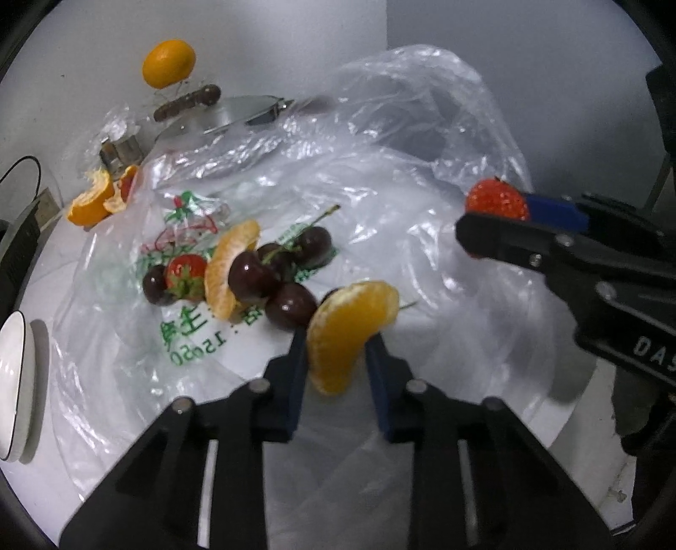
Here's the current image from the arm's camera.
**Depth to the surface at [399, 187], please.**
6.9 inches

**Estimate how far from the lens the surface at [152, 87] is.**
10.3 inches

**Which has more distance from the camera: the surface at [437, 94] or the surface at [375, 226]?**
the surface at [375, 226]

**Which has the larger depth value, the surface at [250, 343] or the surface at [344, 226]?**
the surface at [344, 226]

**Report the depth value at the surface at [507, 319].**
5.6 inches

